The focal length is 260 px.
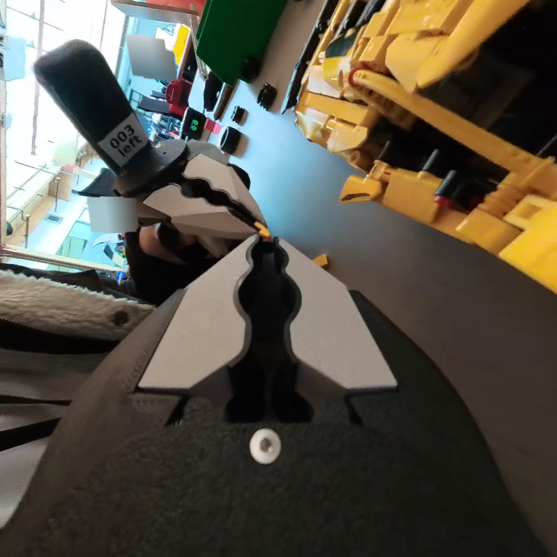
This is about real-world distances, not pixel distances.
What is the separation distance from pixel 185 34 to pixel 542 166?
3.773 metres

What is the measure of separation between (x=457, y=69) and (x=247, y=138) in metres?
0.394

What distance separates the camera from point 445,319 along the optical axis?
0.118m

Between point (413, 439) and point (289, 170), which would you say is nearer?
point (413, 439)

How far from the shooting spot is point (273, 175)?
0.297 m

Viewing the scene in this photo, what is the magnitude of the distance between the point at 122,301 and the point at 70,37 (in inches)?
245.15

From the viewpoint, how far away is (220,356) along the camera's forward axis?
2.81 inches

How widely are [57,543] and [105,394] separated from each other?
0.027 m

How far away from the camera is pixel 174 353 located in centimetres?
7.2

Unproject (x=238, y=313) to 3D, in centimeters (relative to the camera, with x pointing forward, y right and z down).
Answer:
(8.5, -1.3, 1.1)

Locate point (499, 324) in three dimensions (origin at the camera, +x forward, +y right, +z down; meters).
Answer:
(0.102, 0.083, 0.017)

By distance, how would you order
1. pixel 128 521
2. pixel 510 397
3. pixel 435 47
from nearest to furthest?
pixel 128 521 < pixel 435 47 < pixel 510 397

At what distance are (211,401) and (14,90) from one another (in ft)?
20.286

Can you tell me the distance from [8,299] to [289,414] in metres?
0.279

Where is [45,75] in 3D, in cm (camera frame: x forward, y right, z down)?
(15.1, -14.5, -12.6)

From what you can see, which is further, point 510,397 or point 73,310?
point 73,310

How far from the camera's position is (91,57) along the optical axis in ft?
0.532

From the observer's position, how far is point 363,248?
165 mm

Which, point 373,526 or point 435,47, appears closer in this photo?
point 373,526

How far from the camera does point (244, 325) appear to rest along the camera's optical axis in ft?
0.267

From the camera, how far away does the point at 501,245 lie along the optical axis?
0.070 metres

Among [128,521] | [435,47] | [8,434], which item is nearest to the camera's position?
[128,521]

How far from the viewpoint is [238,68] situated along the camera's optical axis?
435mm
